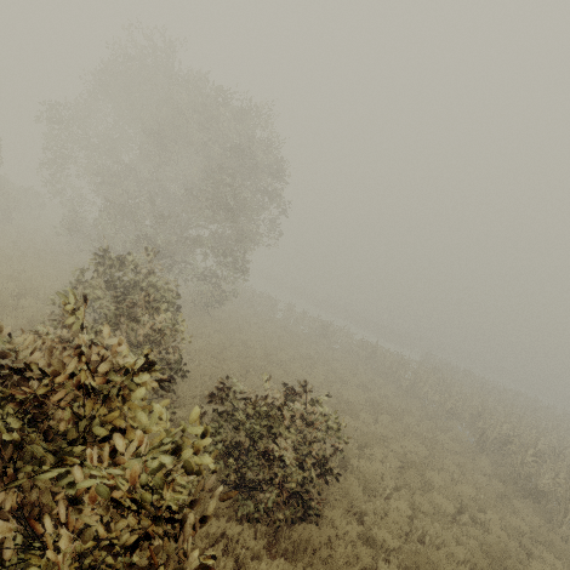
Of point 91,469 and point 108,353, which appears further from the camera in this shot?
point 108,353

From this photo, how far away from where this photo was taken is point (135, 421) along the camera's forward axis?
3425 mm

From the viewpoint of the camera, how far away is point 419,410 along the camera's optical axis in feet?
66.3

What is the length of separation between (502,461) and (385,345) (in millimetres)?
32987

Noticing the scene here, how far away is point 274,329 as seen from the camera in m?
26.3

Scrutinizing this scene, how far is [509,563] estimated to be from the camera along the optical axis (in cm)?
962

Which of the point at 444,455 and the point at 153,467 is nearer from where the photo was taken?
the point at 153,467

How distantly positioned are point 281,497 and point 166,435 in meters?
5.10

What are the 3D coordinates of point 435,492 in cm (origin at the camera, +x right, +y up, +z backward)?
(398, -551, -1105)

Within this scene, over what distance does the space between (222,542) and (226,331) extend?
1428cm

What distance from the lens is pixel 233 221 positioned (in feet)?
58.9

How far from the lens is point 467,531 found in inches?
425

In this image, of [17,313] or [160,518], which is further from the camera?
[17,313]

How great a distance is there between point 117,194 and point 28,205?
51.0ft

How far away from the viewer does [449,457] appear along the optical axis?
1407 centimetres

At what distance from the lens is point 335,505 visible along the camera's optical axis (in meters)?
8.72

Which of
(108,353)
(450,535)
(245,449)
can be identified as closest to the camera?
(108,353)

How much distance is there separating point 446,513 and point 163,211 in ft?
60.2

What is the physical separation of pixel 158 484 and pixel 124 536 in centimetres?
40

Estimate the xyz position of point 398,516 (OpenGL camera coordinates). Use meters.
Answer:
(2.63, -5.41, -9.73)

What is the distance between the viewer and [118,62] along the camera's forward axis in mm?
22852

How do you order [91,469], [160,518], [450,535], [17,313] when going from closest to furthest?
[91,469] → [160,518] → [450,535] → [17,313]
